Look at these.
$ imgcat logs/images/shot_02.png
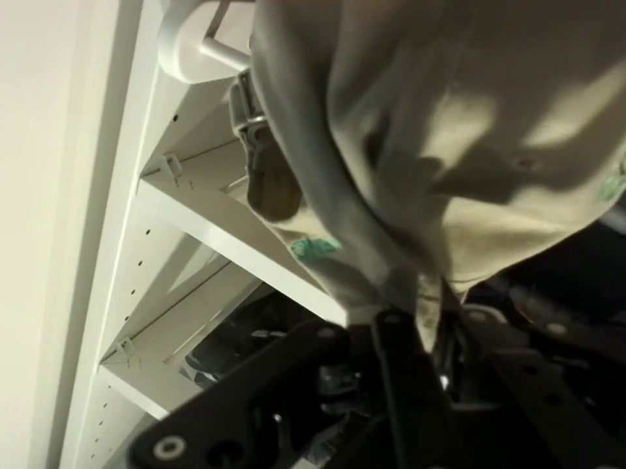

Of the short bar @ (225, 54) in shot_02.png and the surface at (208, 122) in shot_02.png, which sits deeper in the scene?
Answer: surface at (208, 122) in shot_02.png
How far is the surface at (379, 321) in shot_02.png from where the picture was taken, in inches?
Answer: 4.9
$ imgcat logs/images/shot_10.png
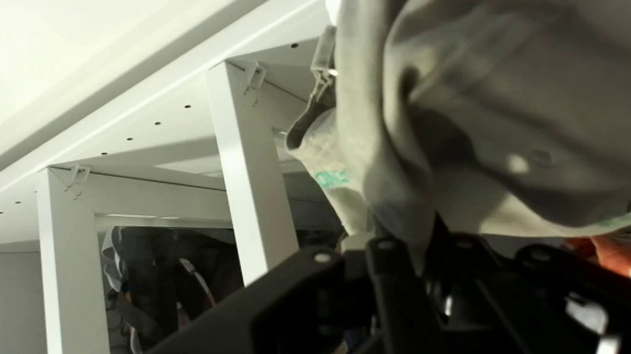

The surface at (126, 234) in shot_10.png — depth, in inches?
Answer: 17.6
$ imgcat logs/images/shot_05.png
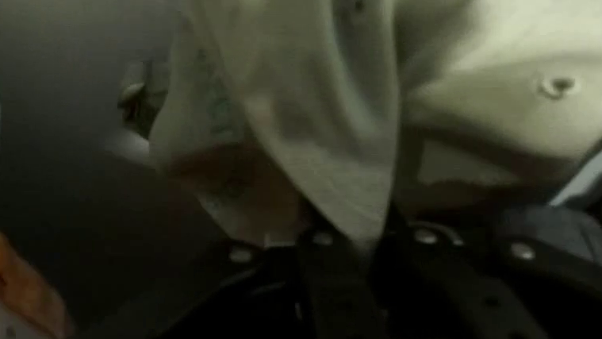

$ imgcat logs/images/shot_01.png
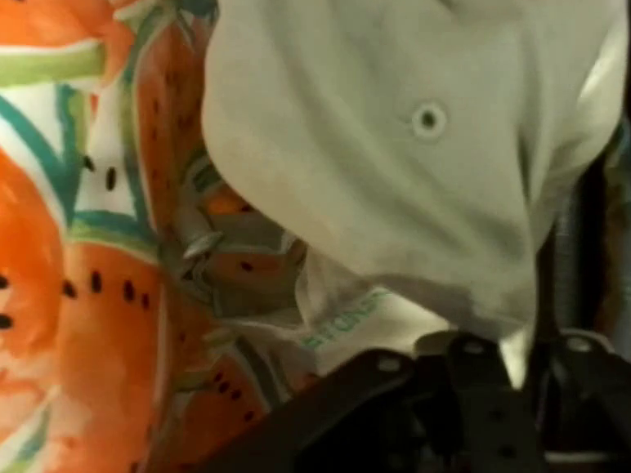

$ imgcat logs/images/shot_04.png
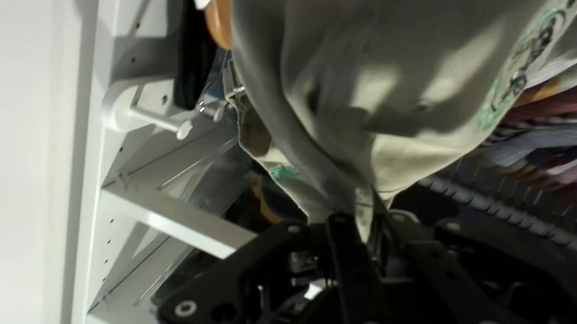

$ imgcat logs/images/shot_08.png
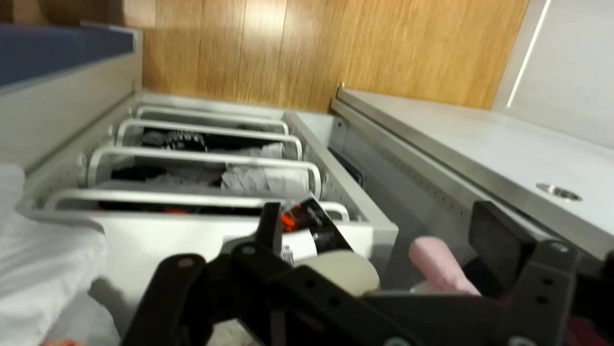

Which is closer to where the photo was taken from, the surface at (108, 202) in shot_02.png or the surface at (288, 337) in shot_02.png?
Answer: surface at (288, 337) in shot_02.png
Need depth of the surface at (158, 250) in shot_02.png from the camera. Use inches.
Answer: 15.2
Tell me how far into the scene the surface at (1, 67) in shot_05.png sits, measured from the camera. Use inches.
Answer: 9.2
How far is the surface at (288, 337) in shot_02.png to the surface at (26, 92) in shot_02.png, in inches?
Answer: 8.3
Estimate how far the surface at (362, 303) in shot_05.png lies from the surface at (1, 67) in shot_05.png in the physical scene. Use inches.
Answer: 7.9
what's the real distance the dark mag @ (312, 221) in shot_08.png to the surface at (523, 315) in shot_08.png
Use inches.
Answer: 14.8
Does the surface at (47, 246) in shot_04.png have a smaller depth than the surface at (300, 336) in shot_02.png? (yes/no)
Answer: no
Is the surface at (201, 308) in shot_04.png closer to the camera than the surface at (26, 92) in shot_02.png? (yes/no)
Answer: yes
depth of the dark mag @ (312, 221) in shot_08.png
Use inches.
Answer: 17.7
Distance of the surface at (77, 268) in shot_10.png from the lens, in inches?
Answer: 14.0
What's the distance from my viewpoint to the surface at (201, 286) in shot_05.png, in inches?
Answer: 4.3
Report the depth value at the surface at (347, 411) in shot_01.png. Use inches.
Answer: 4.1
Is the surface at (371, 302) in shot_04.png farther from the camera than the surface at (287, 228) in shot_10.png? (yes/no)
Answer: no
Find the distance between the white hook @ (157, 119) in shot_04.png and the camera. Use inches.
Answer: 11.2
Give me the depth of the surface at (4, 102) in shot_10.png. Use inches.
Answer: 12.9
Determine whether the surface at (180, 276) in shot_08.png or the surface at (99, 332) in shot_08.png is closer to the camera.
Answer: surface at (180, 276) in shot_08.png
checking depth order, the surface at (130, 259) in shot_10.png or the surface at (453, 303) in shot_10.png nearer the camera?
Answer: surface at (453, 303) in shot_10.png
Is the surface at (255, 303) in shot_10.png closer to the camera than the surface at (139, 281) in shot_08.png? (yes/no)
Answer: yes
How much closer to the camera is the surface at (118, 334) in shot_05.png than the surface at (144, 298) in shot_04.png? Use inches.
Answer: 14.2
